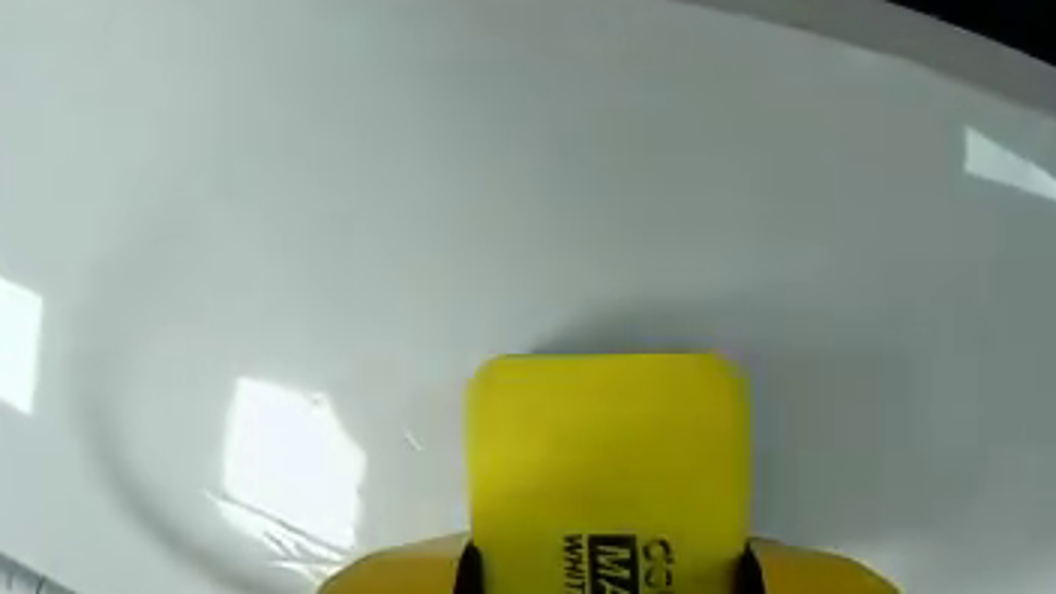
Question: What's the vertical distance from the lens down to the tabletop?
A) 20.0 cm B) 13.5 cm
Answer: B

